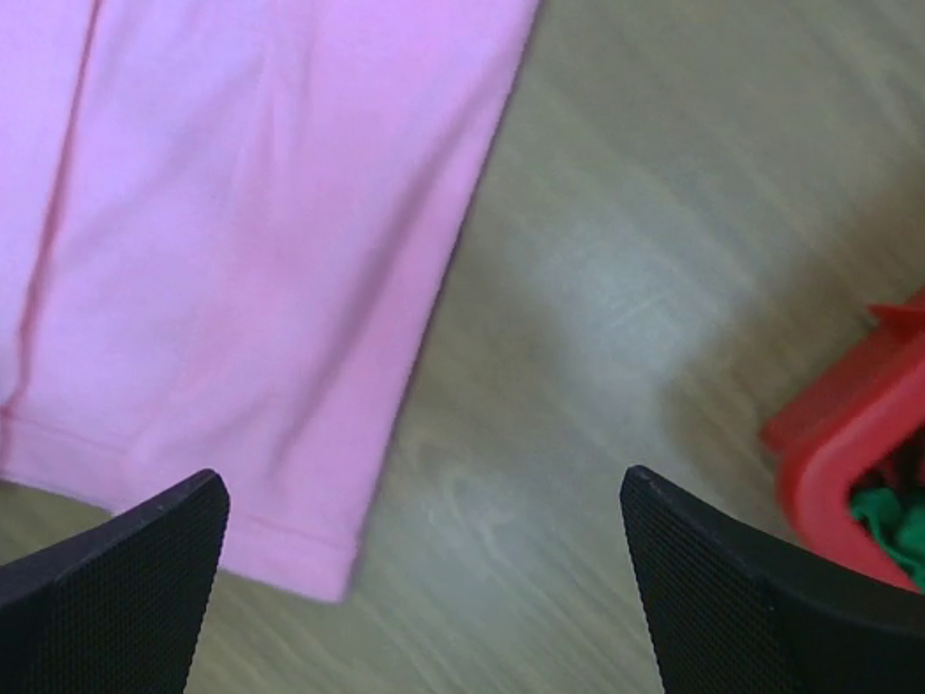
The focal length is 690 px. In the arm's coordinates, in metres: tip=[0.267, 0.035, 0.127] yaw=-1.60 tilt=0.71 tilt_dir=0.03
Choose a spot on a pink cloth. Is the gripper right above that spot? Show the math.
Pink cloth: pixel (173, 191)
Where the gripper would land: (447, 394)
Error right in the image ~ -0.101 m
Error up in the image ~ 0.077 m
Image right, in the arm's axes = (cos(yaw), sin(yaw)) = (cos(-1.60), sin(-1.60)) = (-0.029, -1.000)
Image up, in the arm's axes = (-sin(yaw), cos(yaw)) = (1.000, -0.029)
Move = error right * image right + error up * image up = -0.101 * (-0.029, -1.000) + 0.077 * (1.000, -0.029) = (0.080, 0.099) m
Target = tip + move = (0.267, 0.035) + (0.080, 0.099) = (0.347, 0.134) m
Length of the move = sqrt(0.080**2 + 0.099**2) = 0.127 m
Lined up (within 0.02 m)? 0.127 >= 0.02, so no
